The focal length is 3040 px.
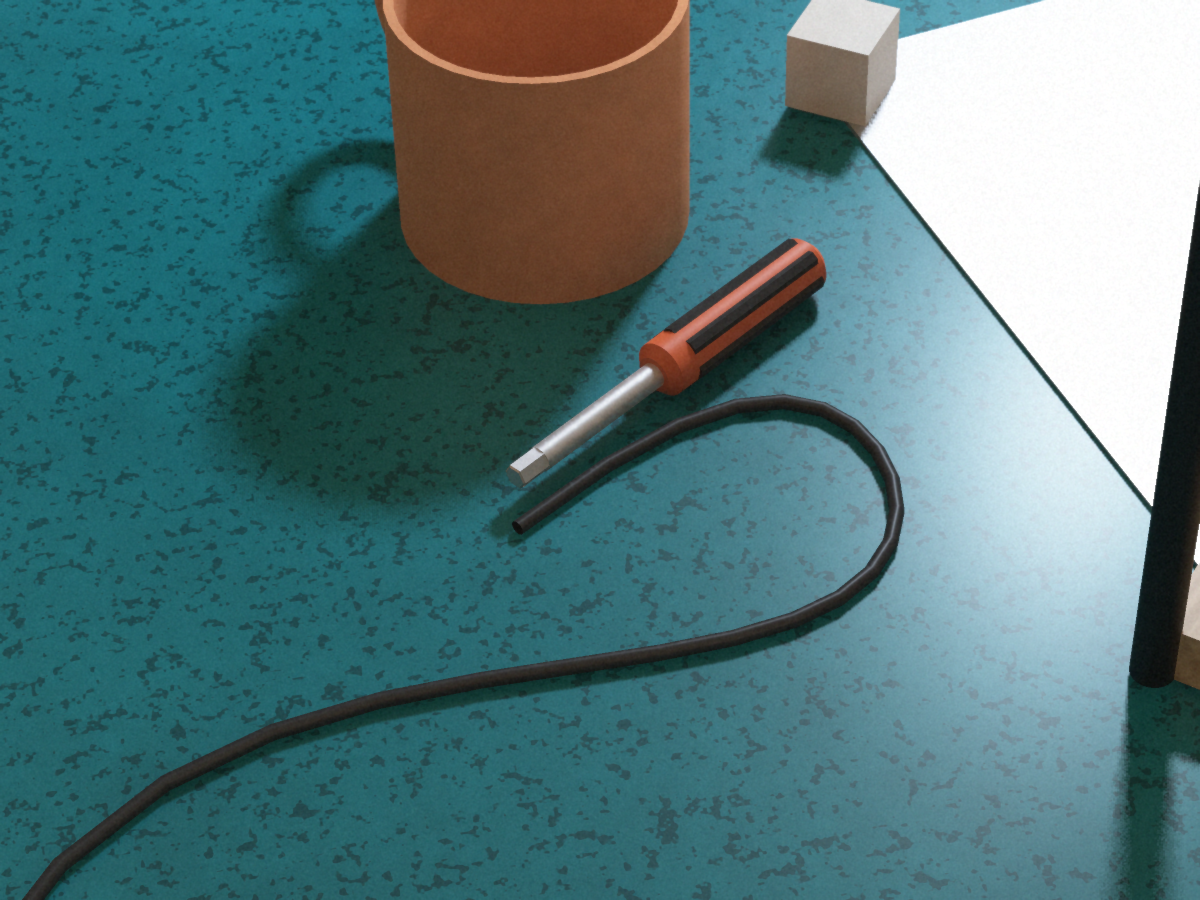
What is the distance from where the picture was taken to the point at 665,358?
0.86 metres

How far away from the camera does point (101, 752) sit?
0.78 meters

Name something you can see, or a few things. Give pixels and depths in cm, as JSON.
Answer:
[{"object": "cube", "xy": [842, 58], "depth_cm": 94.8}]

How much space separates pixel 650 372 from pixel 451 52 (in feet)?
0.45

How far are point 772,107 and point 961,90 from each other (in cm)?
6.1

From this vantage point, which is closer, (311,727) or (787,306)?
(311,727)

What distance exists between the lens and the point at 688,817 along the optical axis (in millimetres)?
757

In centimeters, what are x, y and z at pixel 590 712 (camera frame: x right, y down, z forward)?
(-0.2, 6.8, 78.3)

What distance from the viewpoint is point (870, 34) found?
951 millimetres

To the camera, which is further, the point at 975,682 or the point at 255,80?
the point at 255,80

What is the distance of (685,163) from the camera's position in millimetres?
910

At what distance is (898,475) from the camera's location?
33.14 inches

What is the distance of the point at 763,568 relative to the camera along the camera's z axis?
32.30 inches

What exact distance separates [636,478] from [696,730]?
0.10 metres

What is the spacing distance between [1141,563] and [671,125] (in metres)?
0.19

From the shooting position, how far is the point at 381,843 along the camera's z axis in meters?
0.75

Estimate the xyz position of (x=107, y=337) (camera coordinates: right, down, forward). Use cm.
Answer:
(-14.5, -3.3, 89.6)
